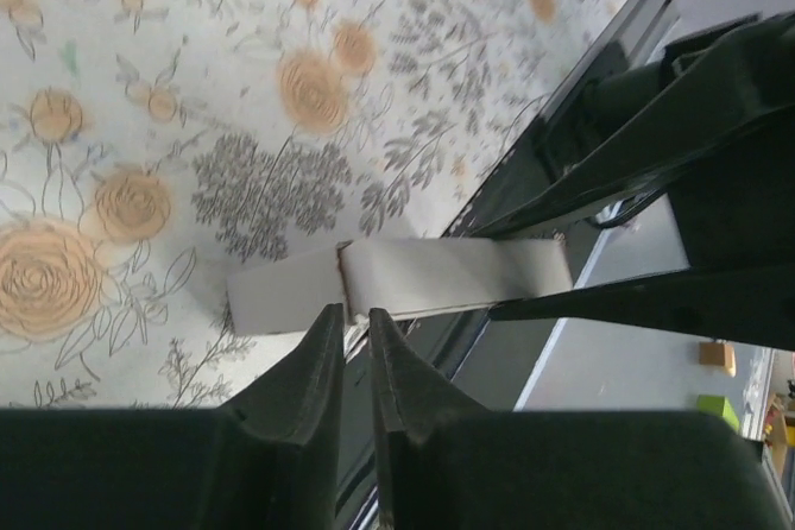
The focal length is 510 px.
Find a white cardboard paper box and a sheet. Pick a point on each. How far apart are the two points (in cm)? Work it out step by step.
White cardboard paper box: at (417, 277), depth: about 17.1 cm
Sheet: at (151, 122), depth: about 20.1 cm
Offset across the image: about 11.8 cm
Depth offset = 20.1 - 17.1 = 3.0 cm
Total distance = sqrt(offset across the image^2 + depth offset^2) = sqrt(11.8^2 + 3.0^2) = 12.2 cm
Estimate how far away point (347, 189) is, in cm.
26.3
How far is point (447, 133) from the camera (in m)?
0.319
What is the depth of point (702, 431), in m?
0.033
